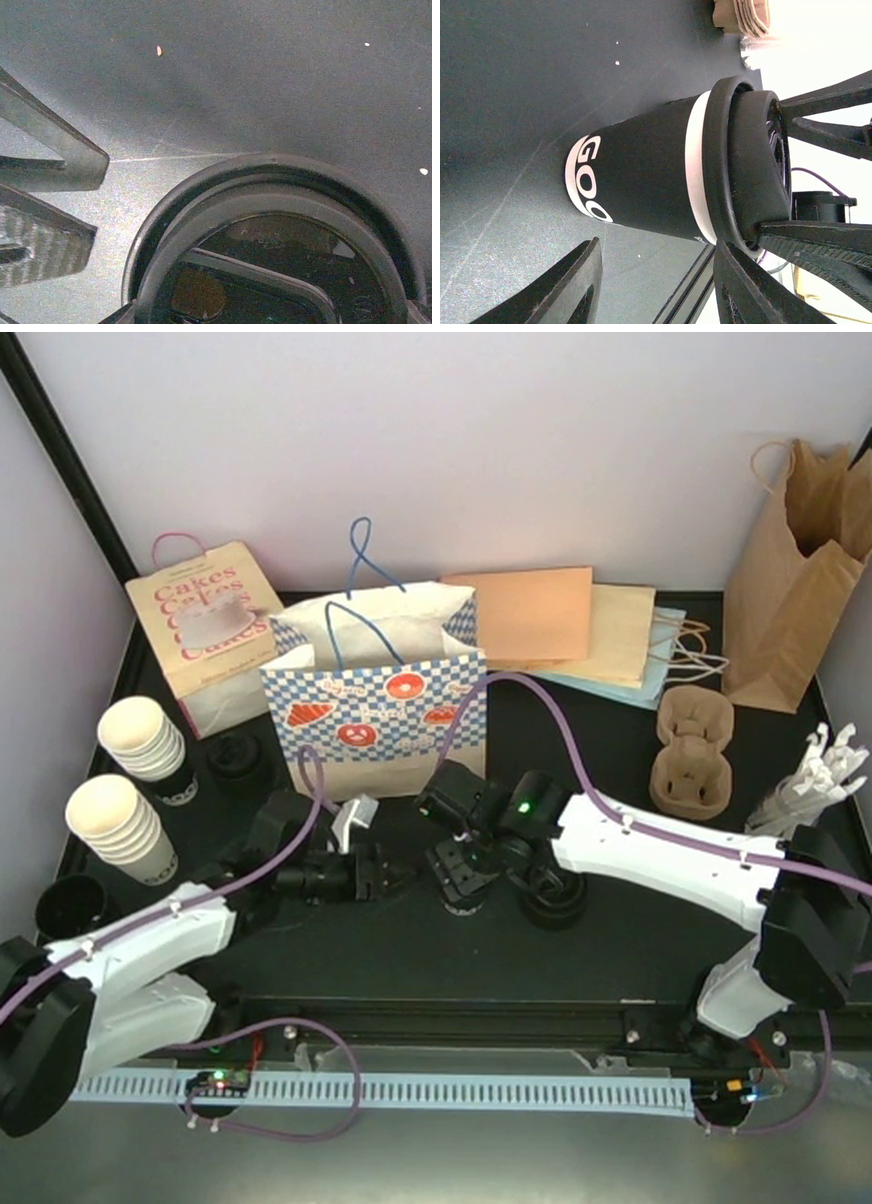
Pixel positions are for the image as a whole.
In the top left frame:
Operator: Across and up/down, how far is the lid @ <266, 295> from where the TCP is pointing?
Robot: 2 mm to the left, 12 mm up
